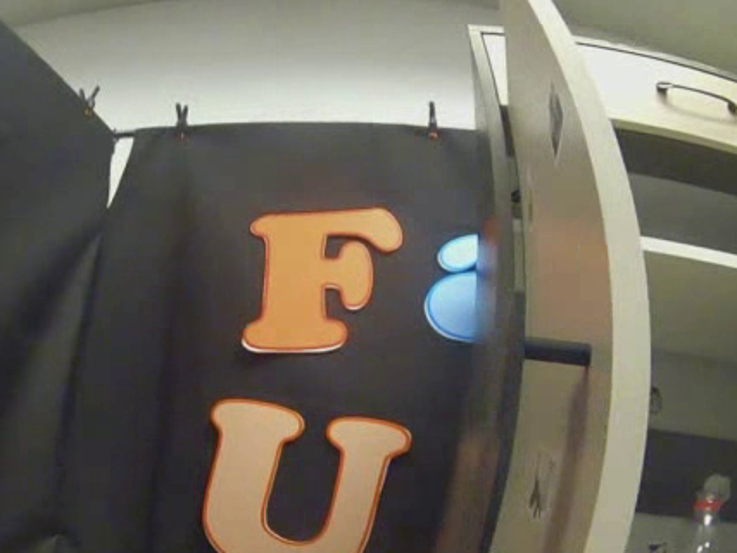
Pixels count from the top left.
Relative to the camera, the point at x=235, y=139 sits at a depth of 118.8 centimeters.
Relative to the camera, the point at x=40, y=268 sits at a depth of 81.5 centimeters.
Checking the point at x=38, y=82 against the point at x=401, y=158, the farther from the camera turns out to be the point at x=401, y=158.
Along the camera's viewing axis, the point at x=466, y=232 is 103.0 centimeters out.
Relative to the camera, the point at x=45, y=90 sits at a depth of 88.1 centimeters.
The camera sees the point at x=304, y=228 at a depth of 105.4 centimeters.
